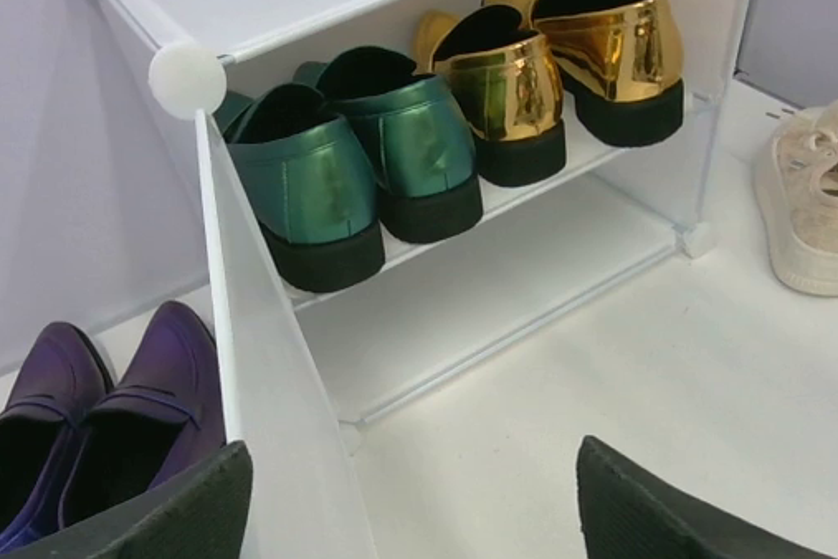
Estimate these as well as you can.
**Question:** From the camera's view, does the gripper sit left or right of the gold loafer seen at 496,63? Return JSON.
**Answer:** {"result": "left"}

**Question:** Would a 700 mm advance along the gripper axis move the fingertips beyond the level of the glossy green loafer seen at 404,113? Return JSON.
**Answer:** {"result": true}

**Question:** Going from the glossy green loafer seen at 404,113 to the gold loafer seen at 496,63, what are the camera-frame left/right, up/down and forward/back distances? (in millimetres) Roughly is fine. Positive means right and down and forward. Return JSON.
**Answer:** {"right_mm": 65, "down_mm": -51, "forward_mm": 39}

